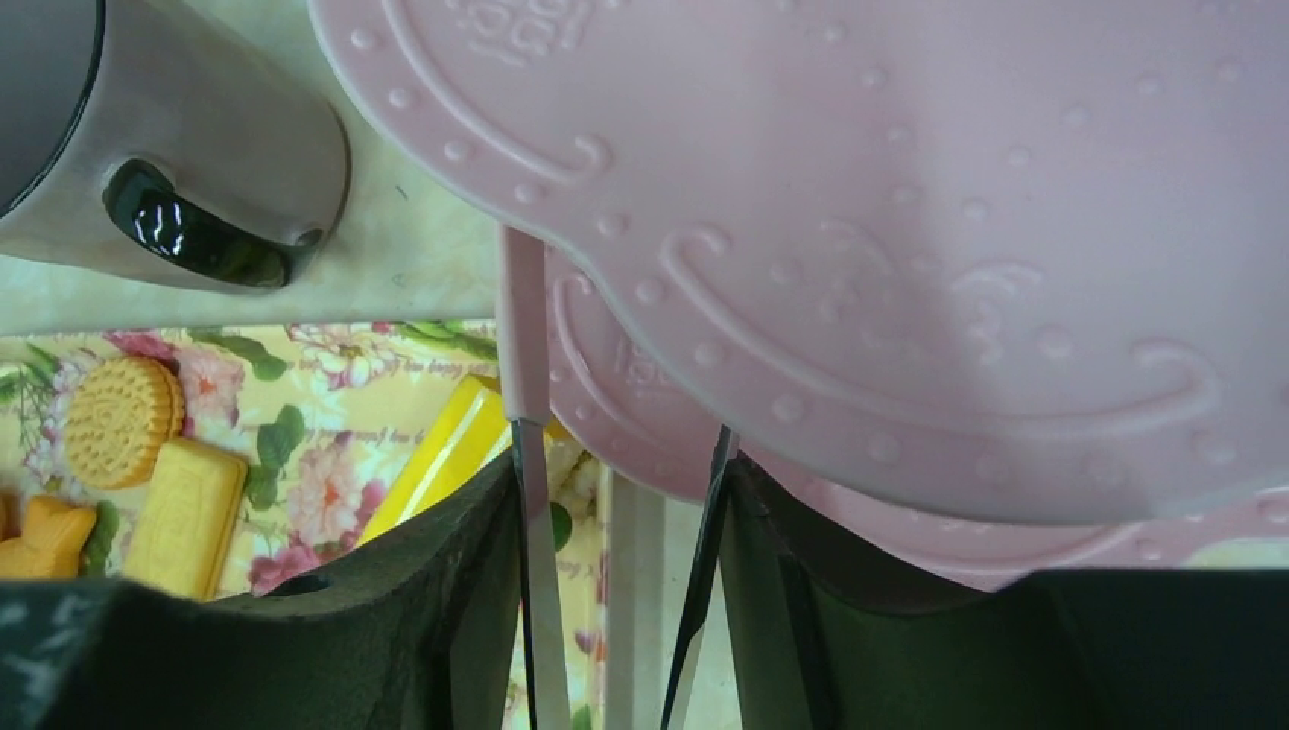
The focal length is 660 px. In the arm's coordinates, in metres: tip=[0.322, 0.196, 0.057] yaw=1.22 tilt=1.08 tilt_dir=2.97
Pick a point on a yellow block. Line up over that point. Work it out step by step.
Yellow block: at (441, 449)
Going straight down, the gripper lands at: (647, 462)
Error right in the image ≈ -0.057 m
Error up in the image ≈ 0.004 m
Image right, in the arm's axes = (cos(yaw), sin(yaw)) = (cos(1.22), sin(1.22)) = (0.344, 0.939)
Image up, in the arm's axes = (-sin(yaw), cos(yaw)) = (-0.939, 0.344)
Move = error right * image right + error up * image up = -0.057 * (0.344, 0.939) + 0.004 * (-0.939, 0.344) = (-0.023, -0.052) m
Target = tip + move = (0.322, 0.196) + (-0.023, -0.052) = (0.299, 0.144) m
Distance to move = sqrt((-0.023)^2 + (-0.052)^2) = 0.057 m
Already lined up (within 0.02 m)? 0.057 >= 0.02, so no
